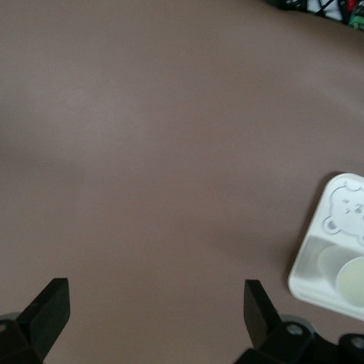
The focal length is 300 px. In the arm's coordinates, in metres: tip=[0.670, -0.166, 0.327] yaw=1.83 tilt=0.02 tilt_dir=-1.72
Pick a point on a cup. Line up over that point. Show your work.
Cup: at (361, 280)
Where the gripper would land: (173, 204)
Error right in the image ≈ 0.258 m
Error up in the image ≈ -0.095 m
Image right, in the arm's axes = (cos(yaw), sin(yaw)) = (cos(1.83), sin(1.83)) = (-0.256, 0.967)
Image up, in the arm's axes = (-sin(yaw), cos(yaw)) = (-0.967, -0.256)
Move = error right · image right + error up · image up = 0.258 · (-0.256, 0.967) + (-0.095) · (-0.967, -0.256) = (0.026, 0.274) m
New position = tip + move = (0.670, -0.166) + (0.026, 0.274) = (0.696, 0.108) m
Distance to move = √(0.026² + 0.274²) = 0.275 m
Lined up before moving (within 0.02 m)? 0.275 ≥ 0.02, so no
